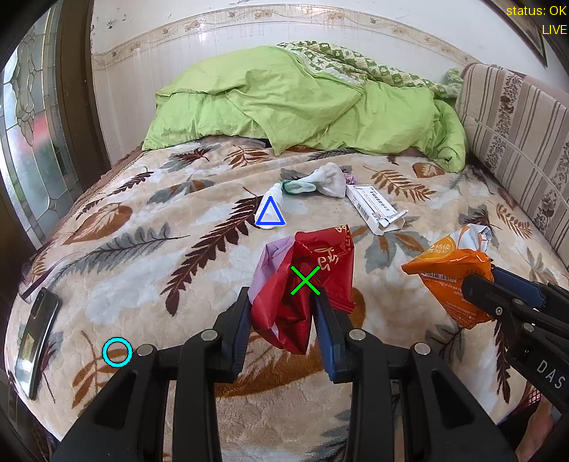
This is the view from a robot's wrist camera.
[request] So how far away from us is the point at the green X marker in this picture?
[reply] 11.0 cm
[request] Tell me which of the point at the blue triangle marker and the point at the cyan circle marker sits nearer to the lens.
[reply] The point at the cyan circle marker
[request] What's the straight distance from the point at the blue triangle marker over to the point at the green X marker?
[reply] 17.8 cm
